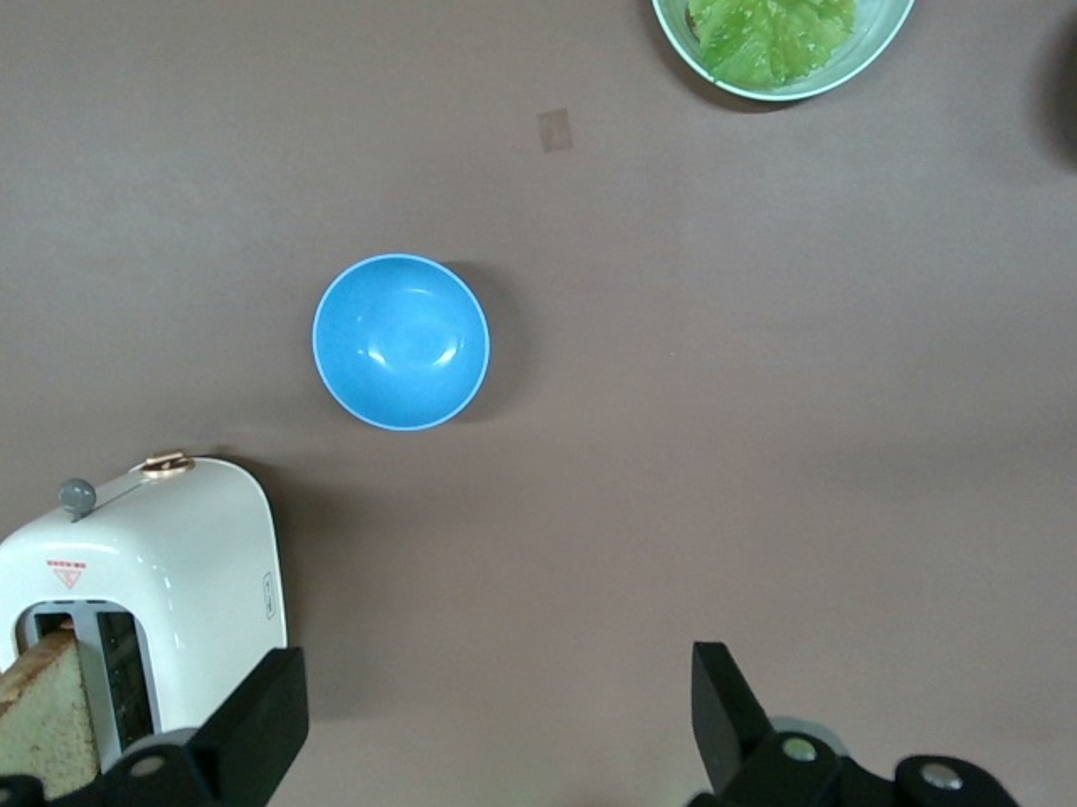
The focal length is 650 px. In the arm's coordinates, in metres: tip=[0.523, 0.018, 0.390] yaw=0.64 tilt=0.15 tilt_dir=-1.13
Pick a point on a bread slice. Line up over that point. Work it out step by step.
Bread slice: at (44, 706)
Where the gripper would land: (545, 375)
Error right in the picture ≈ -0.325 m
Error up in the picture ≈ -0.178 m
Picture right, in the arm's axes = (cos(yaw), sin(yaw)) = (cos(0.64), sin(0.64)) = (0.802, 0.597)
Picture up, in the arm's axes = (-sin(yaw), cos(yaw)) = (-0.597, 0.802)
Move = error right · picture right + error up · picture up = -0.325 · (0.802, 0.597) + (-0.178) · (-0.597, 0.802) = (-0.154, -0.337) m
Goal = tip + move = (0.523, 0.018) + (-0.154, -0.337) = (0.369, -0.319) m
Length of the move = √((-0.154)² + (-0.337)²) = 0.371 m
Lined up before moving (within 0.02 m)? 0.371 ≥ 0.02, so no
